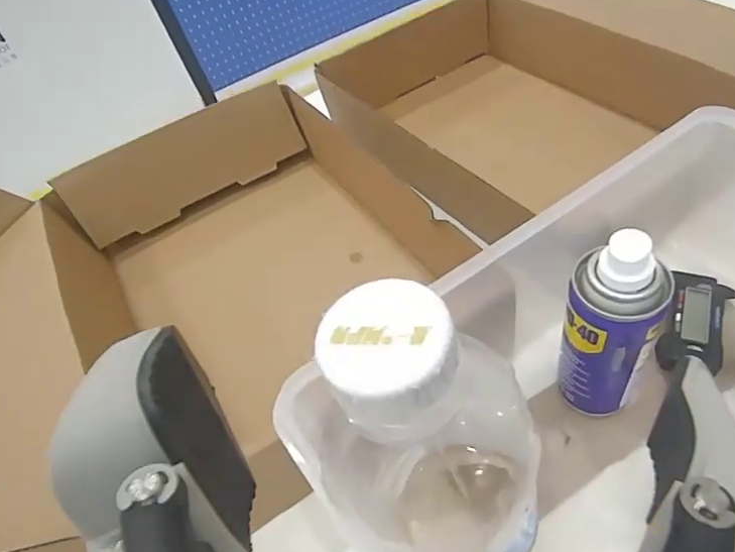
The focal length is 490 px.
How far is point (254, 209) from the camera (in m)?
0.424
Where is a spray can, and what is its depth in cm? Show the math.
Position in the image: (619, 289)
Endpoints: (568, 305), (656, 338)
Span in pixels = sqrt((656 - 568)**2 + (338 - 305)**2) = 94 px
Actual span ~ 4.1 cm
Depth = focal length * actual span / span in pixels = 490 * 4.1 / 94 = 21.4 cm
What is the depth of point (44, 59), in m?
1.720
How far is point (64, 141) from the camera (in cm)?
192.3
